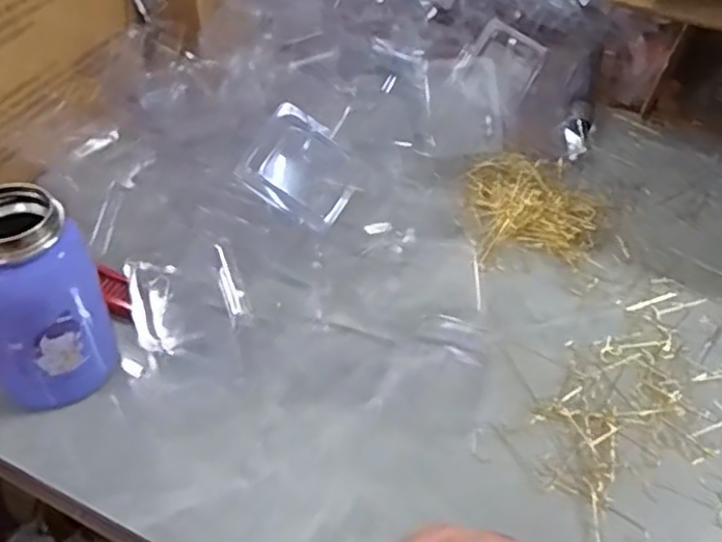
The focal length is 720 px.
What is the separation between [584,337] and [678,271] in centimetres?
12.7

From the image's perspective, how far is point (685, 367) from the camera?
53.5 cm

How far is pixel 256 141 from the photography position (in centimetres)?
60.5

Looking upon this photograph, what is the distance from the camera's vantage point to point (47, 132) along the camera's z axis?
2.144 feet

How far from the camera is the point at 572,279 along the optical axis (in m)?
0.60

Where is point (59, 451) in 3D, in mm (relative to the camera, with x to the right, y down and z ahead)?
(-197, 115, 496)

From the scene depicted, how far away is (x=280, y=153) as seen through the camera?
612 millimetres

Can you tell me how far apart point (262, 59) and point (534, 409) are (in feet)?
1.41

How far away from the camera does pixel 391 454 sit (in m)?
0.48

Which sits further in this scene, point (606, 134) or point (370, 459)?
point (606, 134)

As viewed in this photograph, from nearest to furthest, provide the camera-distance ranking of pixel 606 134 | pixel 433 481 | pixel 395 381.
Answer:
pixel 433 481, pixel 395 381, pixel 606 134

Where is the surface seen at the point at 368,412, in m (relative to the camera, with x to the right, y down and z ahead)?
(0.006, 0.094, 0.504)

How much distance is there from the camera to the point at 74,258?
0.45 m

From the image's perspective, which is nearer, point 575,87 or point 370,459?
point 370,459

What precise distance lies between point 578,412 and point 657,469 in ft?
0.20

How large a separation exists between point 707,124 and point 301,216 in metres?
0.46

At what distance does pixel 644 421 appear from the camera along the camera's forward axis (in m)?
0.50

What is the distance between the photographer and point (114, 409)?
1.681 ft

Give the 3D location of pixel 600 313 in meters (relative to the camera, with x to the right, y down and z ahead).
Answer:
(0.189, 0.031, 0.572)

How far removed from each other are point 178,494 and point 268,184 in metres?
0.26

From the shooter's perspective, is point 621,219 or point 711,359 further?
point 621,219

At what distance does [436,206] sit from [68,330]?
0.32 meters

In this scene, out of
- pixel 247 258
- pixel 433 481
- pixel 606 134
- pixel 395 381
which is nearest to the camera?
pixel 433 481
